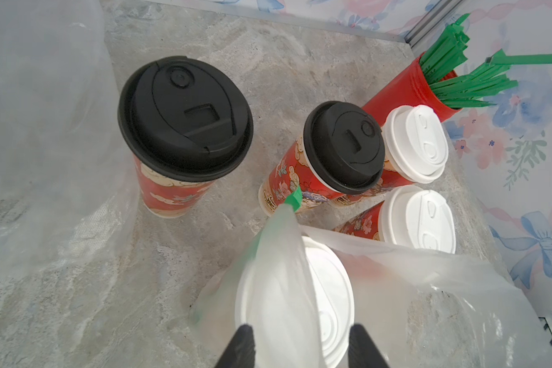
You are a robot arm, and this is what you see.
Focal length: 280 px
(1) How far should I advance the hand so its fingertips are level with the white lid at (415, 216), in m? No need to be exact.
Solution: 0.15 meters more.
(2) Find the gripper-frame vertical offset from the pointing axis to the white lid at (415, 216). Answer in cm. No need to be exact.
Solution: The gripper's vertical error to the white lid at (415, 216), expressed in its own frame, is 6 centimeters down.
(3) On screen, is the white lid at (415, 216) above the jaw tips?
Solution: Yes.
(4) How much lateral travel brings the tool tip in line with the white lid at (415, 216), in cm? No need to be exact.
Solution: Roughly 10 centimeters to the right for the white lid at (415, 216).
